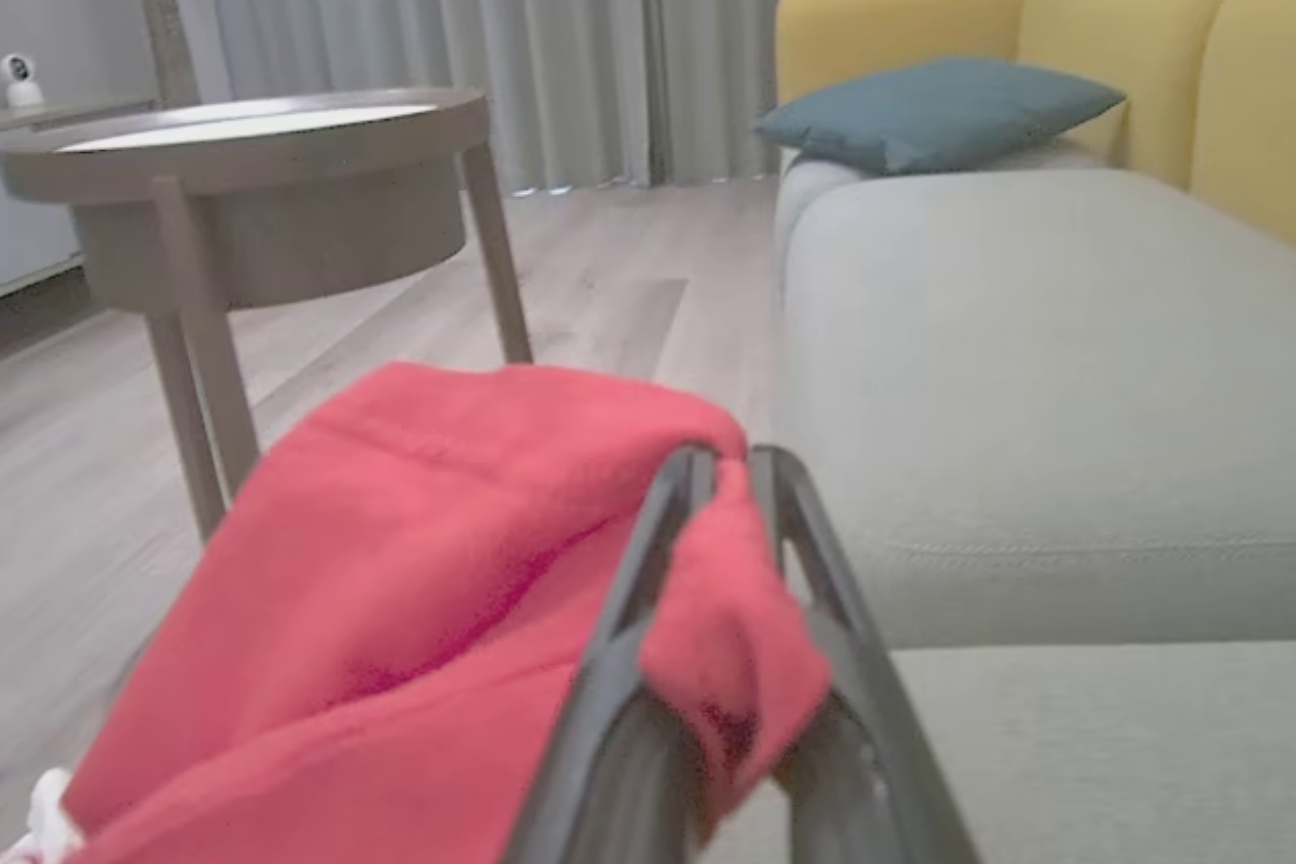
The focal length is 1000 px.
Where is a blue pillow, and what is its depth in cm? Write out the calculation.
Location: (942, 115)
Edge pixels: (789, 147), (1102, 84)
Size in pixels = √((1102 - 789)² + (147 - 84)²) = 319 px
Actual size ≈ 54.8 cm
Distance = focal length · actual size / size in pixels = 1000 · 54.8 / 319 = 171.8 cm
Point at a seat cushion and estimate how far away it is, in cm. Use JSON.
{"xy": [1143, 437], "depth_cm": 64.4}
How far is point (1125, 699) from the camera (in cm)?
39.6
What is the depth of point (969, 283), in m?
0.970
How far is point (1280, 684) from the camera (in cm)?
39.5
